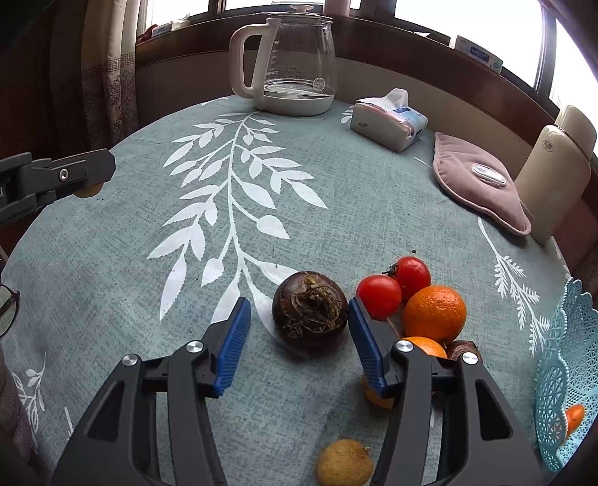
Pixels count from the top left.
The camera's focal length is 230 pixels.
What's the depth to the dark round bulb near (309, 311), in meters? 0.105 m.
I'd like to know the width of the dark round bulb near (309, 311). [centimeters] 3.8 cm
